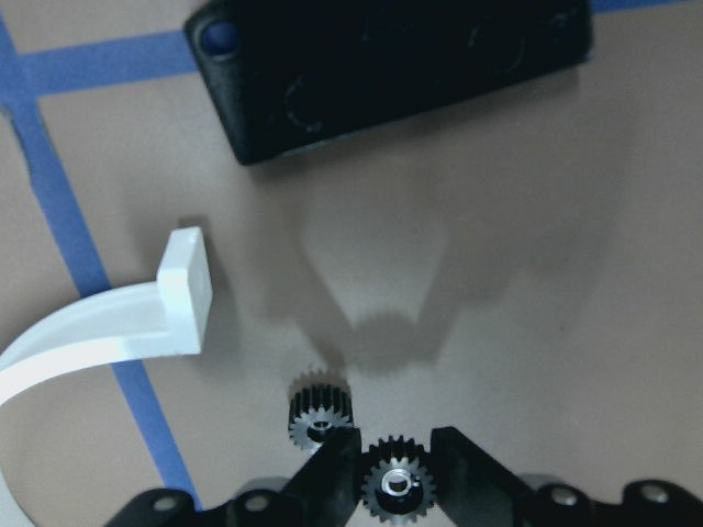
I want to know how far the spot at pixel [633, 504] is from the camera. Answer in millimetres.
97 mm
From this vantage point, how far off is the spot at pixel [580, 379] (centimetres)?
17.7 cm
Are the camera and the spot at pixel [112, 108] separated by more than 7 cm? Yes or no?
yes
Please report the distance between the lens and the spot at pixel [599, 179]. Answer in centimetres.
14.4 cm
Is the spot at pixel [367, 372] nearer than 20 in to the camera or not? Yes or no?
yes
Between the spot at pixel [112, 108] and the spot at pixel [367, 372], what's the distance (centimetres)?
10.7 cm
